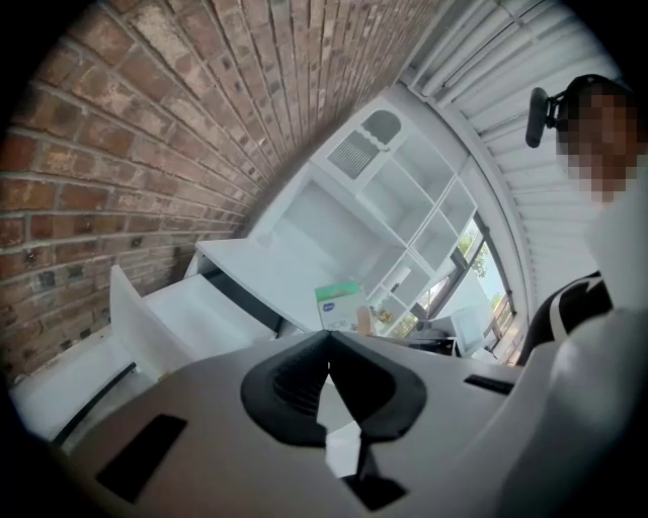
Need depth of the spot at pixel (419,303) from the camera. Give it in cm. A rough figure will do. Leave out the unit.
165
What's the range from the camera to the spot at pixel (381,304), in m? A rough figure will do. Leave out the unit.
1.06
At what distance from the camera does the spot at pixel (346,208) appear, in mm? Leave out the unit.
998
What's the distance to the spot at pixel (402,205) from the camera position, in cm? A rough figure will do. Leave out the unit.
99
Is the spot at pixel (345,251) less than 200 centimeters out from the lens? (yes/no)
yes
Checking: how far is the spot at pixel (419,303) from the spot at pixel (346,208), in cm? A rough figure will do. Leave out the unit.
149
